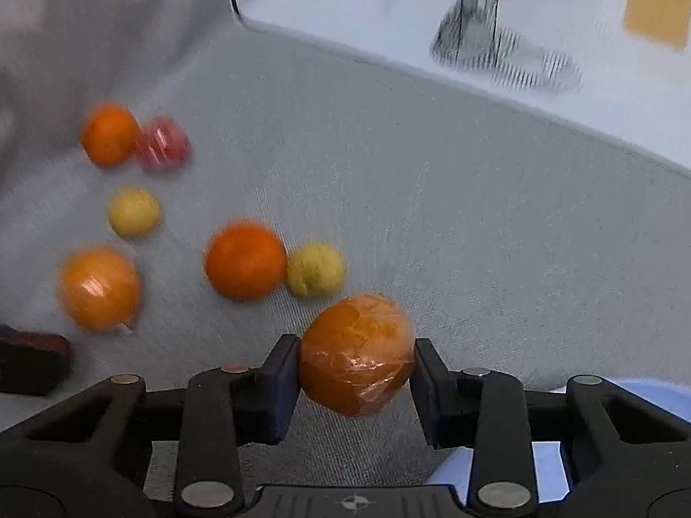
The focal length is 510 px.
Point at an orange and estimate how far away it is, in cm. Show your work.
Location: (247, 255)
Edges: (215, 288), (275, 235)
Apparent size = sqrt((275 - 215)**2 + (288 - 235)**2) = 80 px
Actual size ~ 3.6 cm
Depth = focal length * actual size / apparent size = 510 * 3.6 / 80 = 22.9 cm
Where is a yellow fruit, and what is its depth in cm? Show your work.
Location: (314, 267)
Edges: (287, 270), (345, 270)
Apparent size = 345 - 287 = 58 px
Actual size ~ 2.6 cm
Depth = focal length * actual size / apparent size = 510 * 2.6 / 58 = 22.9 cm
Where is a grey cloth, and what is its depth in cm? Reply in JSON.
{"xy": [546, 251], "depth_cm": 25.7}
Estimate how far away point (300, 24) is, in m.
0.395
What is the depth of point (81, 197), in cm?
27.0
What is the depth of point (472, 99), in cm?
34.5
